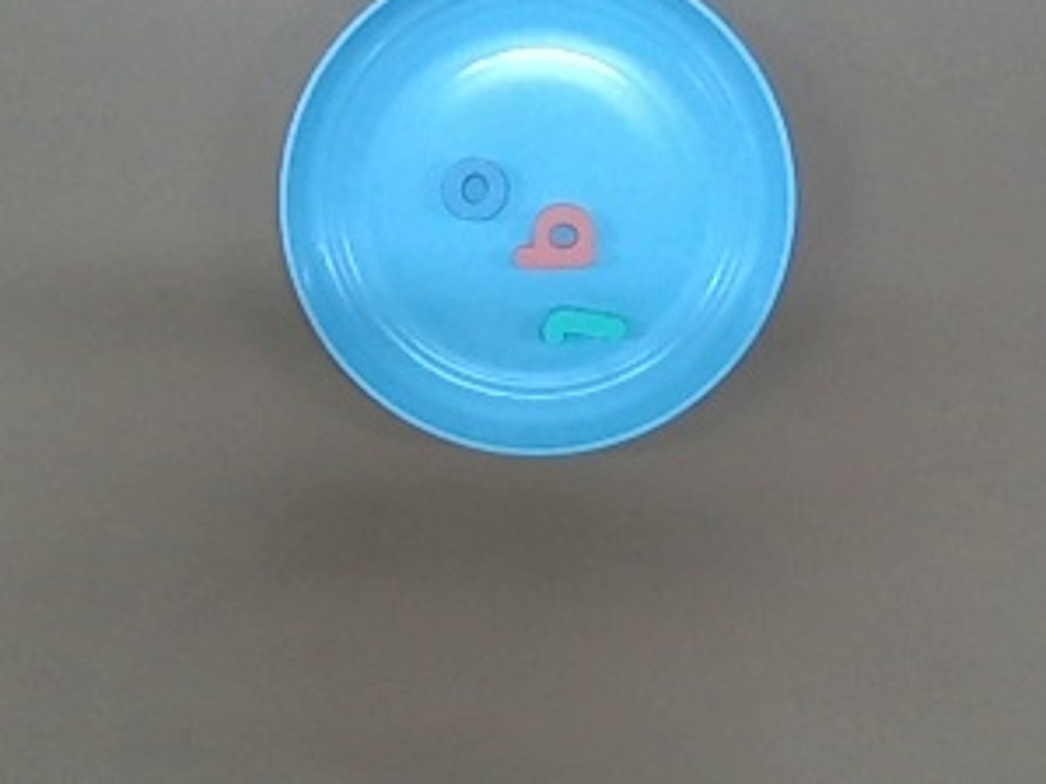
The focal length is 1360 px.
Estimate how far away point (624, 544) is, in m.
0.577
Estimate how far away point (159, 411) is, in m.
0.559
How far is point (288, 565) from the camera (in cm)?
57.5
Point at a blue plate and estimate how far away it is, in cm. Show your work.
Location: (540, 201)
Edges: (281, 199), (795, 199)
Size in pixels = 795 - 281 = 514 px
Real size: about 19.8 cm
Distance from the camera = focal length * real size / size in pixels = 1360 * 19.8 / 514 = 52.4 cm
